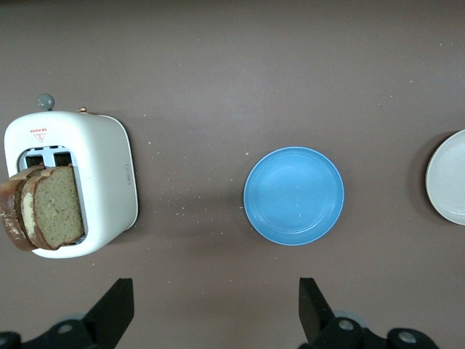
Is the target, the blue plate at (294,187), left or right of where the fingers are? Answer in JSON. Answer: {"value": "right"}
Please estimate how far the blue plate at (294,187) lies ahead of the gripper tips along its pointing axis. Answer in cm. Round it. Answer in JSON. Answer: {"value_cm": 41}
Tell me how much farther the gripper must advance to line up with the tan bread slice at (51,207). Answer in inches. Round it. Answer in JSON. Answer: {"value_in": 8}
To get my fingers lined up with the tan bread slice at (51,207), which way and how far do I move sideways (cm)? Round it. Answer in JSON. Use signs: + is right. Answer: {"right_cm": -23}
